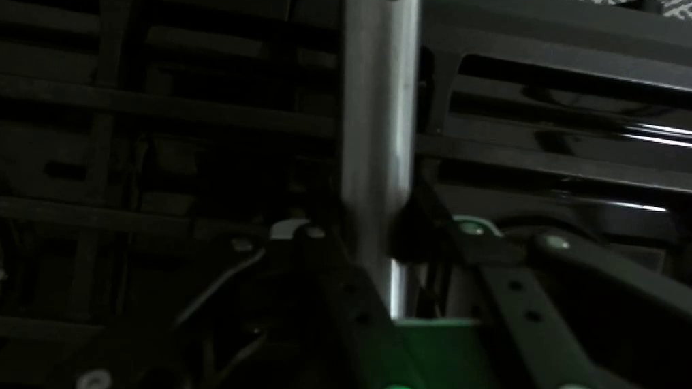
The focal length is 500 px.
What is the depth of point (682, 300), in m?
0.099
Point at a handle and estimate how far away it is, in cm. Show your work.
Location: (381, 80)
Endpoints: (342, 109), (415, 112)
Span in pixels = sqrt((415 - 342)^2 + (112 - 109)^2) = 73 px
Physical span ≈ 2.4 cm
Depth = focal length * physical span / span in pixels = 500 * 2.4 / 73 = 16.4 cm
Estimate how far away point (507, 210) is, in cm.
29.7
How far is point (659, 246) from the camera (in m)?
0.309
